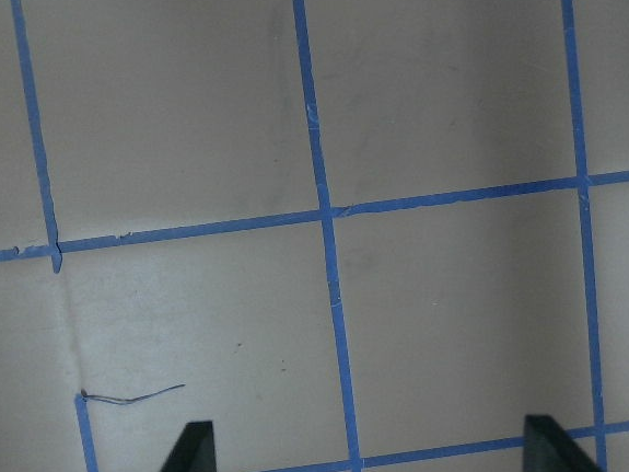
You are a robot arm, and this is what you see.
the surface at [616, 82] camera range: 45 centimeters
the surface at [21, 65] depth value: 45 centimeters
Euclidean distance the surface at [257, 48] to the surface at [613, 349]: 43 centimeters
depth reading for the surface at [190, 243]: 46 centimeters
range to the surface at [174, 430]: 48 centimeters
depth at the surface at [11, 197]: 46 centimeters
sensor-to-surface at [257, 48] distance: 45 centimeters
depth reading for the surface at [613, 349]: 47 centimeters
